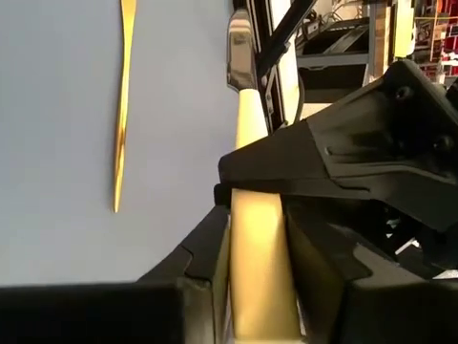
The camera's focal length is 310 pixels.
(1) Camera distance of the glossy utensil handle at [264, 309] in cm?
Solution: 8.2
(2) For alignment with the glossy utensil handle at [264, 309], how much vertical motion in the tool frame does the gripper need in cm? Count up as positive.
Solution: -0.7
